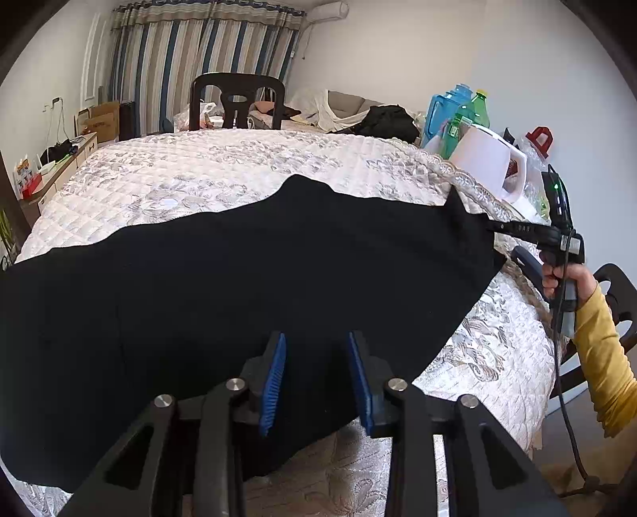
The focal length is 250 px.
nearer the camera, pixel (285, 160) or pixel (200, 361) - pixel (200, 361)
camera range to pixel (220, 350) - 12.6 centimetres
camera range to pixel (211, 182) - 29.0 centimetres
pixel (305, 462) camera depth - 10.0 centimetres
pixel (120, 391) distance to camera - 9.0 centimetres
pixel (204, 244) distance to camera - 17.8 centimetres
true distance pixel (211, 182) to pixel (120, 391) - 27.5 centimetres
